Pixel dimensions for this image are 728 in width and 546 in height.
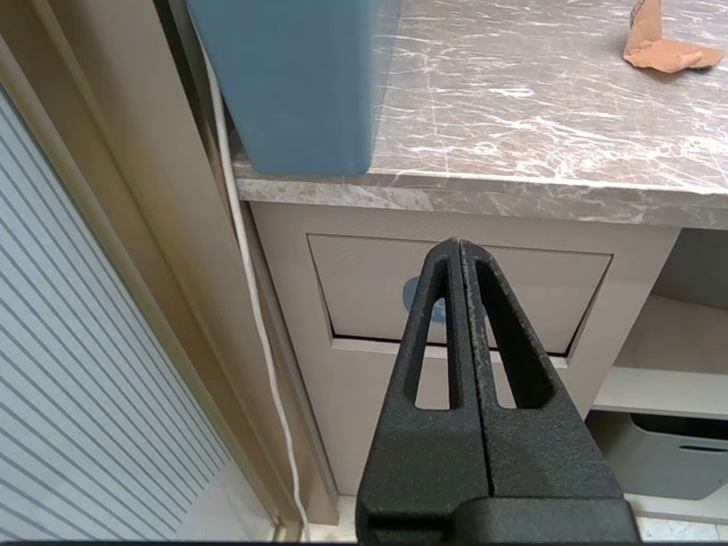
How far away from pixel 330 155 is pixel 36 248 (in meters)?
0.21

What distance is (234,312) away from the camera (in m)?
0.56

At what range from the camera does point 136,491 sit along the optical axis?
0.51 m

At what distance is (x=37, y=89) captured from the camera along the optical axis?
334mm

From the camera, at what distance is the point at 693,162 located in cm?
39.7

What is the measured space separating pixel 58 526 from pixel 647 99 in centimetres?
62.2

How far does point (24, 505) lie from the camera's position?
1.245ft

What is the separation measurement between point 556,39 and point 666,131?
202 mm

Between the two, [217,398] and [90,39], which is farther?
[217,398]

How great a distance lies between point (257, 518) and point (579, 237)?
69.9 cm

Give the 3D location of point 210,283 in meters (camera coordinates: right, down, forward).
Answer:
(-0.152, 0.011, 0.530)

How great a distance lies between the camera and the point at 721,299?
0.79 metres

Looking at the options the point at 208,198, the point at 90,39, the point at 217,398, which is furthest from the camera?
the point at 217,398

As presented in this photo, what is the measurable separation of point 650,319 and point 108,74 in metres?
0.81

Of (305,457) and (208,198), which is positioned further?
(305,457)

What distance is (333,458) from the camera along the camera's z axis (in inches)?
37.83

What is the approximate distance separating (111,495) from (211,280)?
20.9 centimetres

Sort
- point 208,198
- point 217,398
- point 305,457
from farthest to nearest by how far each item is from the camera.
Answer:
point 305,457 → point 217,398 → point 208,198

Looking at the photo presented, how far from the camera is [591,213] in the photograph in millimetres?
404

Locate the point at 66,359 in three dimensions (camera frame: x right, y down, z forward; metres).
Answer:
(-0.222, 0.065, 0.407)

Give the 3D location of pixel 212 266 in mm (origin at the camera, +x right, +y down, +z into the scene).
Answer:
(-144, -6, 508)

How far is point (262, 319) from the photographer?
54.0cm

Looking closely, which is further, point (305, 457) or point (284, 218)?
point (305, 457)
